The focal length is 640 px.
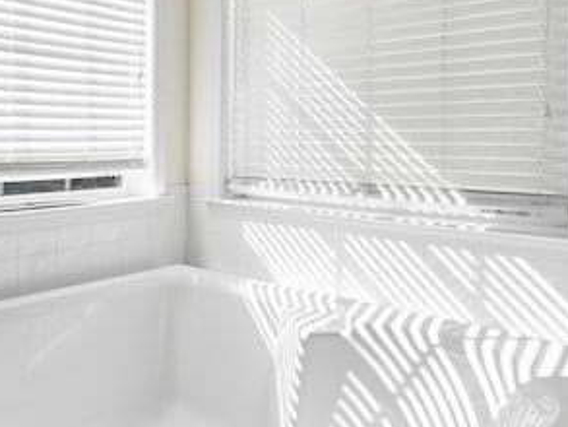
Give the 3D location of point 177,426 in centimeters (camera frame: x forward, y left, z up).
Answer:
(208, 35, -67)

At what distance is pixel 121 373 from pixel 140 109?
3.22 feet

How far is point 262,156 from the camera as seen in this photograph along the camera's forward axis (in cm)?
242

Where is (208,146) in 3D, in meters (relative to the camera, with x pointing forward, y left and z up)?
(2.52, 0.31, 0.27)

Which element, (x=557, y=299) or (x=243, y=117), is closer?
(x=557, y=299)

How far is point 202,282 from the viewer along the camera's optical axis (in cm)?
222

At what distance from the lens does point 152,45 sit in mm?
2399

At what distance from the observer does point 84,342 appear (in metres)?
1.95

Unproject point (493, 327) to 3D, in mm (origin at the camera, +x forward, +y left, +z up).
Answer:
(1931, -568, -305)

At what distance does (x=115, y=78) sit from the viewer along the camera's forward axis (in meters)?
2.28

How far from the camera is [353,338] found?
186 cm

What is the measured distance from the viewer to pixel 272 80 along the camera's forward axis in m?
2.36

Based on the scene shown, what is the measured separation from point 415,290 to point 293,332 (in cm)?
40

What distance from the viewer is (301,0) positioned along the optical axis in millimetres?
2239

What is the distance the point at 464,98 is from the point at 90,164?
1.26 metres

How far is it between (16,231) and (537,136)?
1559 millimetres

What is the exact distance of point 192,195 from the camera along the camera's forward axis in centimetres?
260

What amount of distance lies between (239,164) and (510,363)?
47.5 inches

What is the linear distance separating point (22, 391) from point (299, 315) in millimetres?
823

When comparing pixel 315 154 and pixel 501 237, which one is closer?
pixel 501 237
